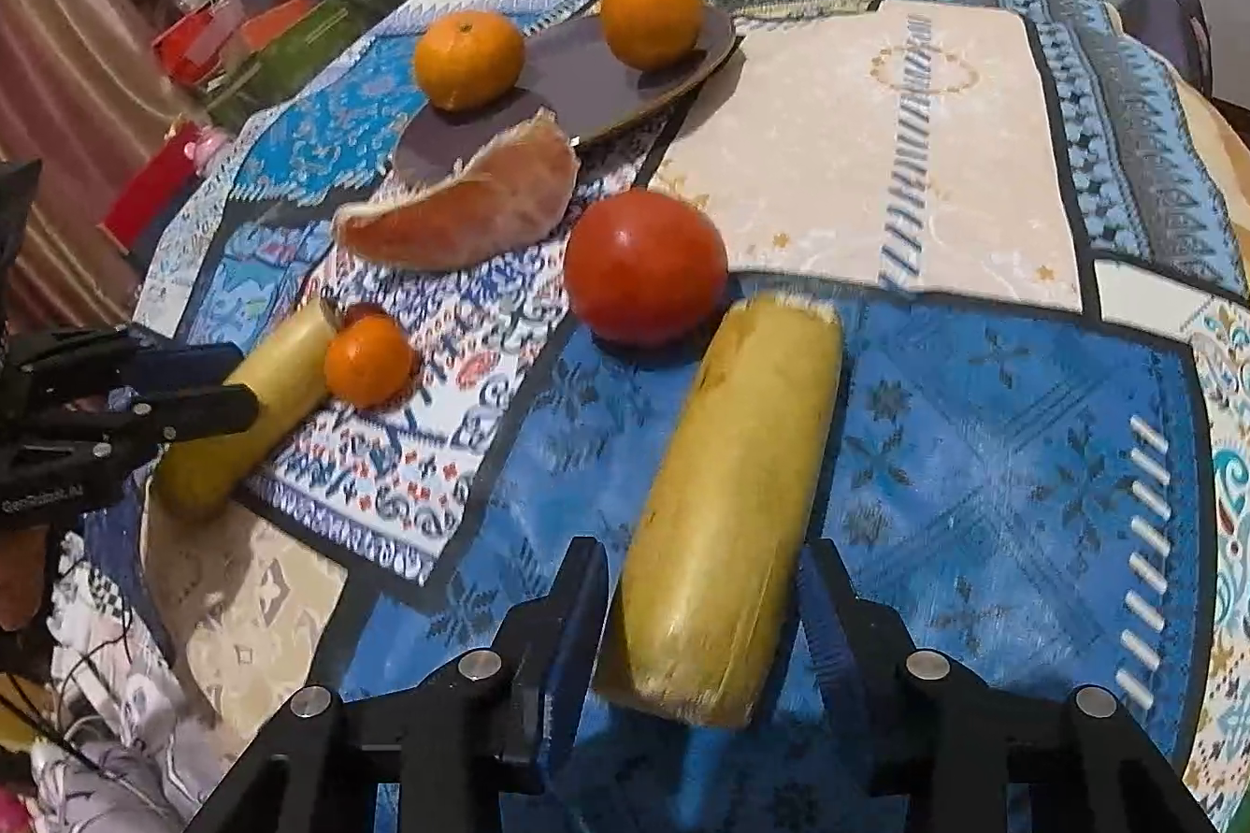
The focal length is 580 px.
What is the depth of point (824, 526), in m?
0.142
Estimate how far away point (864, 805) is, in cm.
10.2
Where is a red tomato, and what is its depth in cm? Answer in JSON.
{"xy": [643, 264], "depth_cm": 15.4}
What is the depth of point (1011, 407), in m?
0.143
